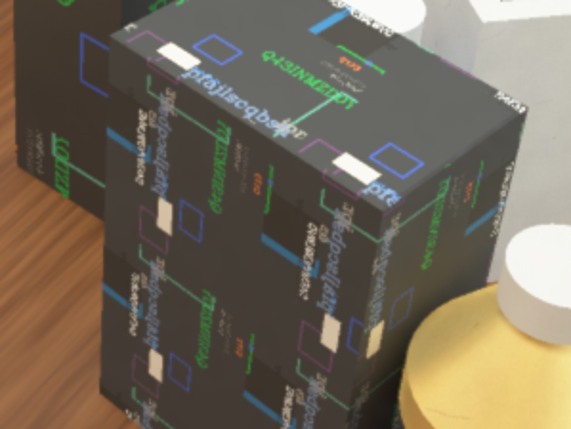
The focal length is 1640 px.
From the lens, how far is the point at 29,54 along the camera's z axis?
587 mm

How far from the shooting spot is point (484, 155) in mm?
436

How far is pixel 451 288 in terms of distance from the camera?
467 mm

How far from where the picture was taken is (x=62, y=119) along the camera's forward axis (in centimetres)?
59.4

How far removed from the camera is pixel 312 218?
42.6 centimetres

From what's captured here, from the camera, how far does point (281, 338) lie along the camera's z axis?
46.0cm

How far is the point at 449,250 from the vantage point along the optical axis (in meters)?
0.451

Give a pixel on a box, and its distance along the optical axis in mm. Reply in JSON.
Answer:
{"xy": [287, 237], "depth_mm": 437}

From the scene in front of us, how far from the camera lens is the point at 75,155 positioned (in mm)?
600
